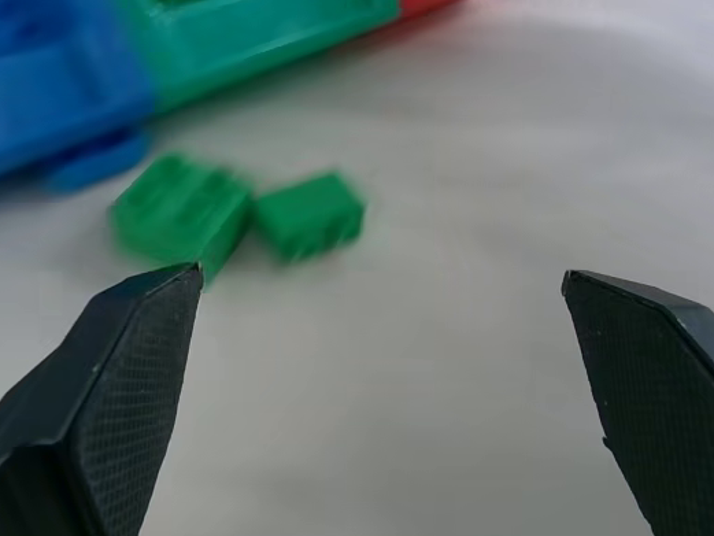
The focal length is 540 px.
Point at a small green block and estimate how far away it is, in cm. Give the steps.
Pixel: (309, 218)
Opposite edges: (264, 234), (361, 200)
Size in pixels = √((361 − 264)² + (234 − 200)²) = 103 px
Real size ≈ 3.2 cm
Depth = focal length × real size / size in pixels = 540 × 3.2 / 103 = 16.8 cm
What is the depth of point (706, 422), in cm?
6.4
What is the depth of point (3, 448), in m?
0.055
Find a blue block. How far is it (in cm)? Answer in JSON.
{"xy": [25, 70], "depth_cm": 14.8}
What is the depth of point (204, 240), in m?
0.151
